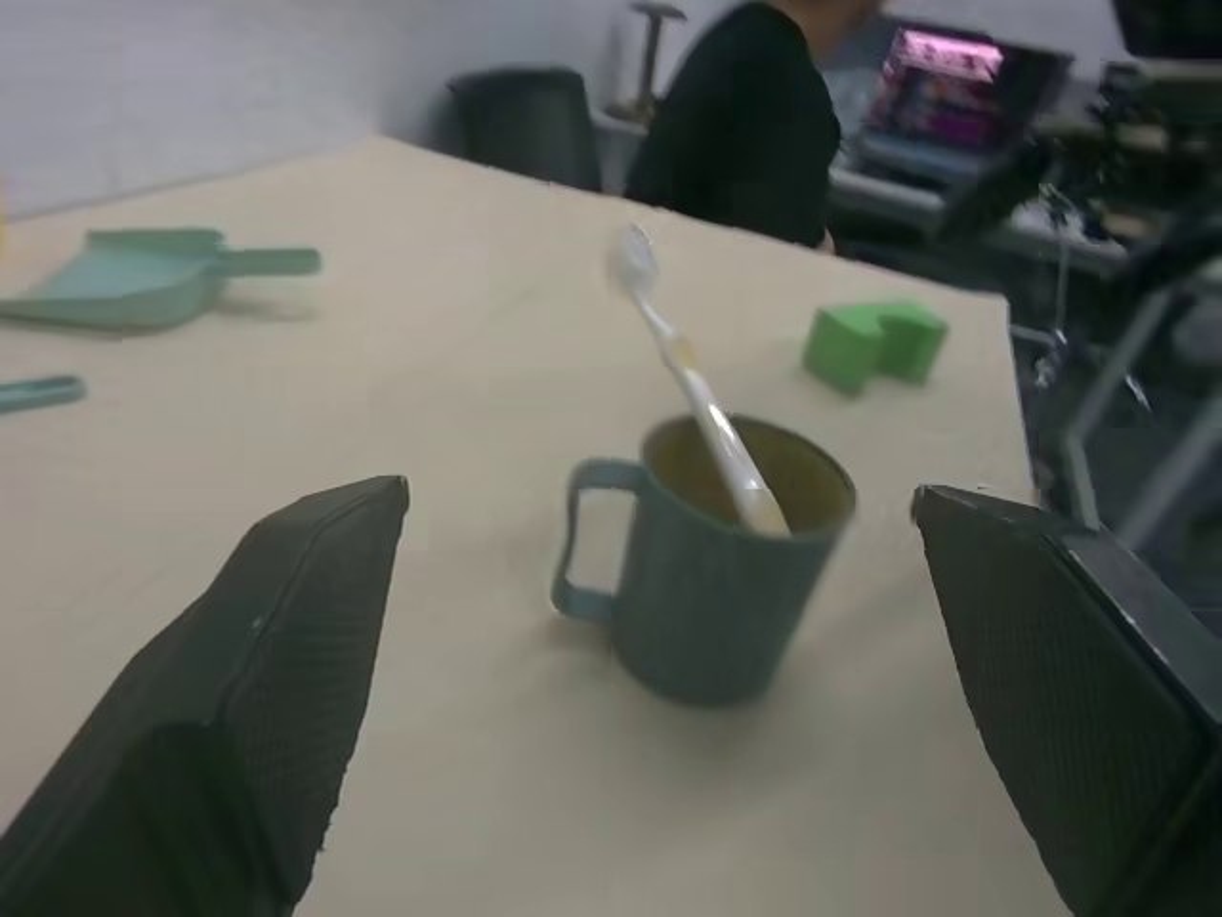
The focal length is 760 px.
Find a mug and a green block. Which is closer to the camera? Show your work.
Mug: pixel (701, 616), depth ≈ 26.9 cm
Green block: pixel (892, 339), depth ≈ 56.3 cm
Comparison: 26.9 < 56.3
Closer: mug
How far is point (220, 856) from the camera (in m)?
0.061
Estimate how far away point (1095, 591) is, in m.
0.068
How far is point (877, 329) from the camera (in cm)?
53.0
